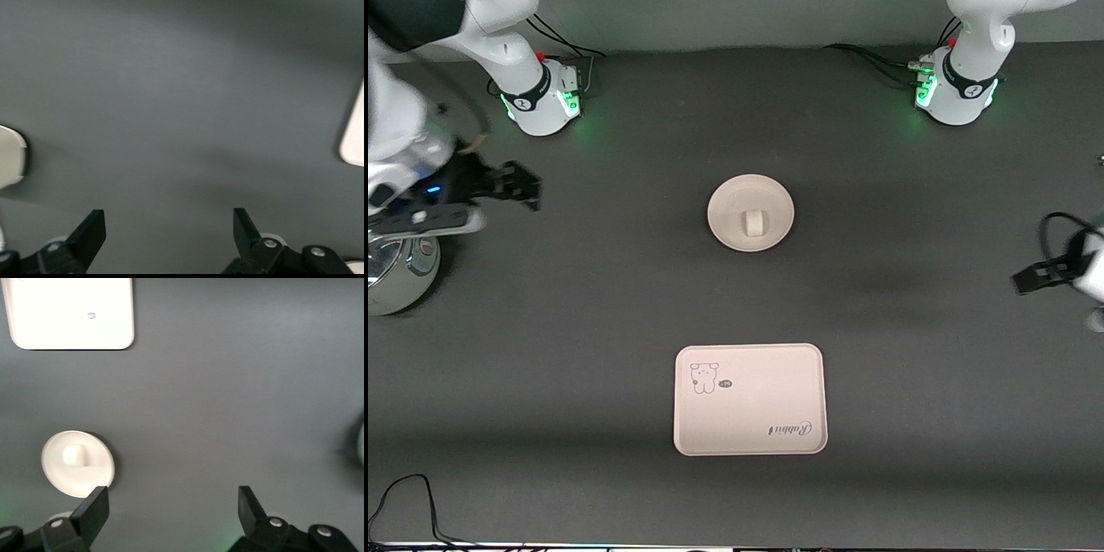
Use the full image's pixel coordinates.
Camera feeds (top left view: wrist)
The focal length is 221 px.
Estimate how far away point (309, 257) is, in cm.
9.4
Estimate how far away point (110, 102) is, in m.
0.48
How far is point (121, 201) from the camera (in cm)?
52.4
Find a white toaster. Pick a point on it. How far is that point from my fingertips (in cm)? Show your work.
Where the fingertips would meet: pixel (169, 223), depth: about 16.4 cm
White toaster: pixel (12, 157), depth: about 46.3 cm
Forward = object depth - fingertip depth = 46.3 - 16.4 = 29.9 cm
Right of the fingertips: about -35.4 cm
Down from the fingertips: about -2.5 cm
Distance = sqrt(forward^2 + right^2 + down^2) = sqrt(29.9^2 + (-35.4)^2 + (-2.5)^2) = 46.4 cm
